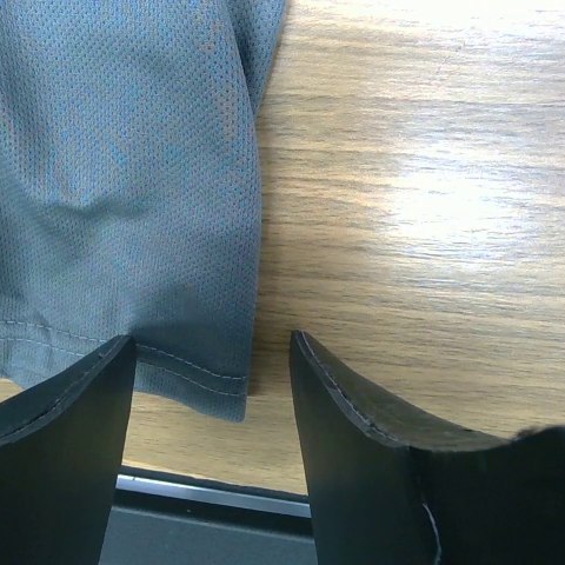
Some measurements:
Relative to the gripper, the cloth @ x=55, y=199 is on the left.
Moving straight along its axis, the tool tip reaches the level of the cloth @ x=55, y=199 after 0.021 meters.
